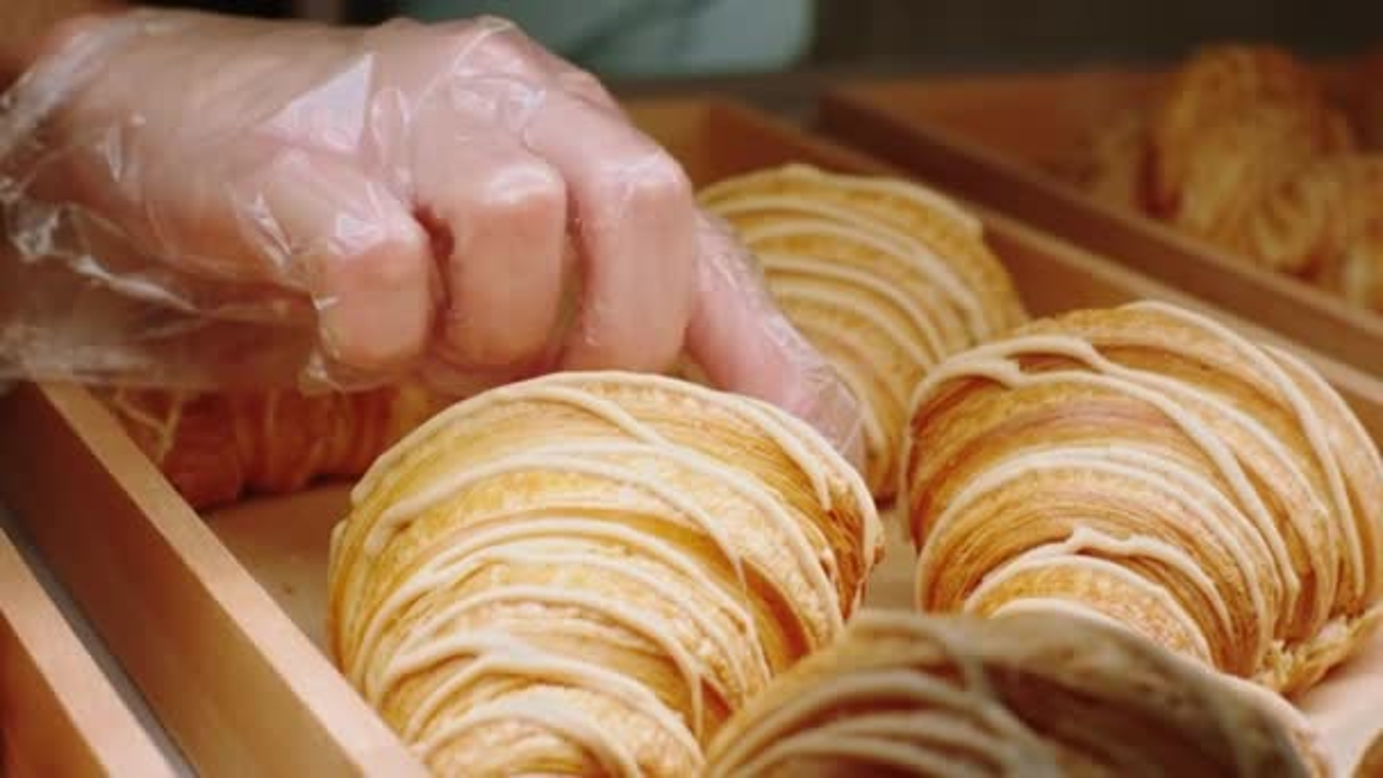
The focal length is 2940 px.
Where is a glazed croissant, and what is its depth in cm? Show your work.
Position in the image: (1149, 490)
Opposite edges: (913, 426), (1381, 553)
Size in pixels = √((1381 - 913)² + (553 - 426)²) = 485 px
Real size ≈ 9.5 cm
Depth = focal length × real size / size in pixels = 2940 × 9.5 / 485 = 57.6 cm
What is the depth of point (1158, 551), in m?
0.549
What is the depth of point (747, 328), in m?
0.602
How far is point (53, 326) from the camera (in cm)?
63.1
